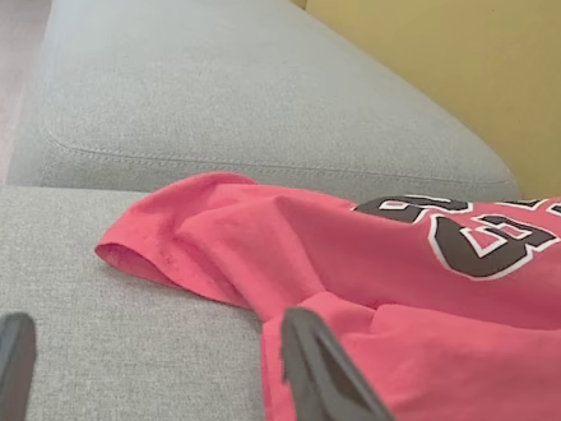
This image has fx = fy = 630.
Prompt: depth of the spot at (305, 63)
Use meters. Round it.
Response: 0.88m.

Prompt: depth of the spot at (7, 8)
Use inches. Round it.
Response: 100in.

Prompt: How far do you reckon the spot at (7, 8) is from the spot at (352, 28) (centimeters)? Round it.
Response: 181cm.

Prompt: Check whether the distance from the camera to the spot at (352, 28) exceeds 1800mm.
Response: No.

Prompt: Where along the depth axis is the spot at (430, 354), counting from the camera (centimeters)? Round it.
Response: 26cm.

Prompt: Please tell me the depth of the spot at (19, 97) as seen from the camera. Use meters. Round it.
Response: 1.63m.

